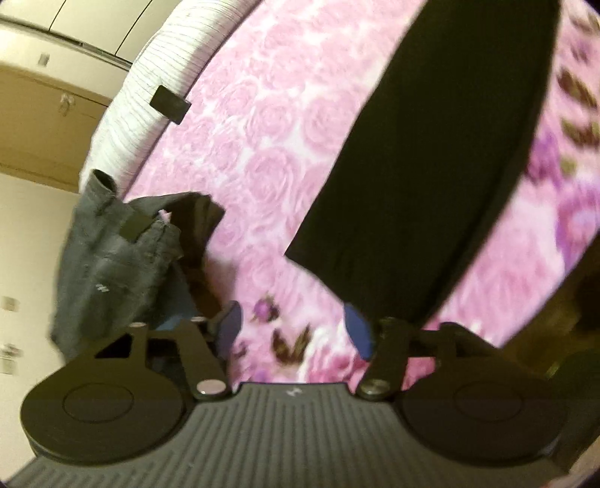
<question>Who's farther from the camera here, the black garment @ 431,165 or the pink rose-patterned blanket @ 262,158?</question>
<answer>The pink rose-patterned blanket.</answer>
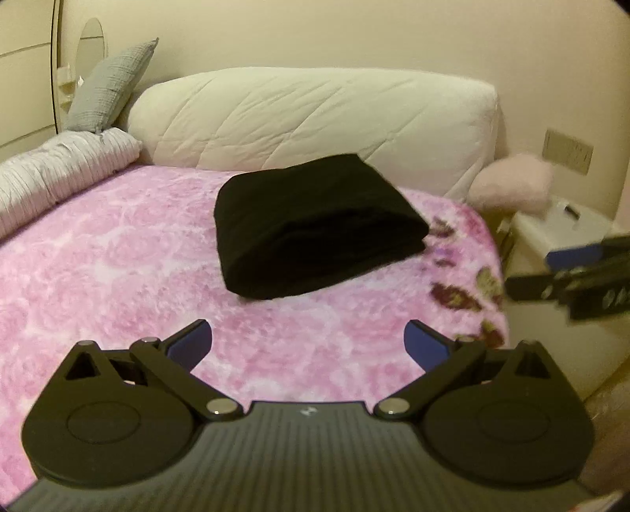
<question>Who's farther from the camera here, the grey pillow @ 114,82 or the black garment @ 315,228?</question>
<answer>The grey pillow.</answer>
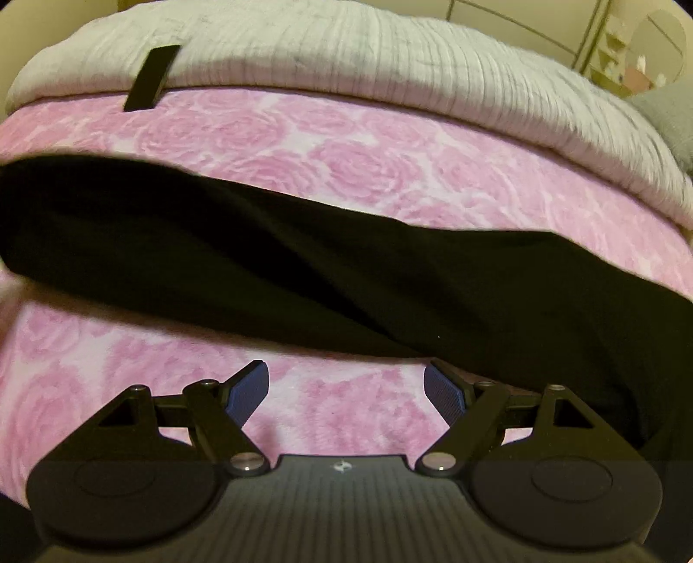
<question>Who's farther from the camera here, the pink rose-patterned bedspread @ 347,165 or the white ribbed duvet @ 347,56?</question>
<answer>The white ribbed duvet.</answer>
